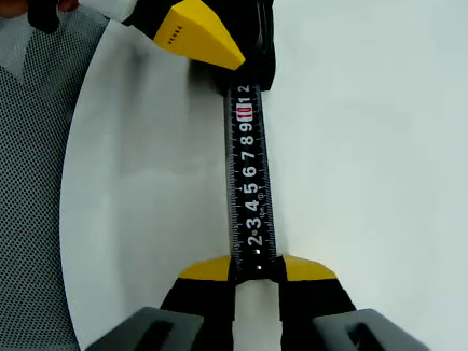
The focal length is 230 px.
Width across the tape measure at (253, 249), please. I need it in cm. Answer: ~2.3 cm
